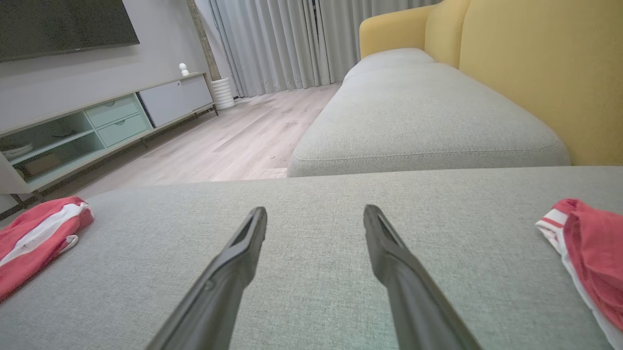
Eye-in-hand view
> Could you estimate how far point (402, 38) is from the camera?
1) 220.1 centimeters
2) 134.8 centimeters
1)
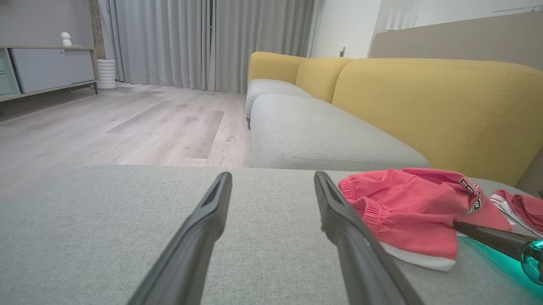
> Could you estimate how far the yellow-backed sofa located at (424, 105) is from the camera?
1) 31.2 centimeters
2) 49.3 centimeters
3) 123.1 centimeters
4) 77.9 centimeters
4)
